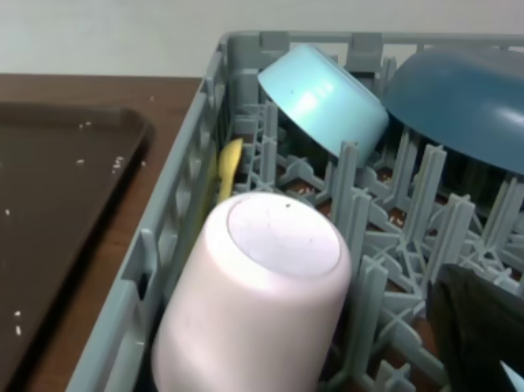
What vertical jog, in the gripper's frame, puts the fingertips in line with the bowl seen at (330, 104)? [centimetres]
3.9 down
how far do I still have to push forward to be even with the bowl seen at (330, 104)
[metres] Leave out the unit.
0.242
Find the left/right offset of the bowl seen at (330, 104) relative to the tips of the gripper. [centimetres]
9.4 right
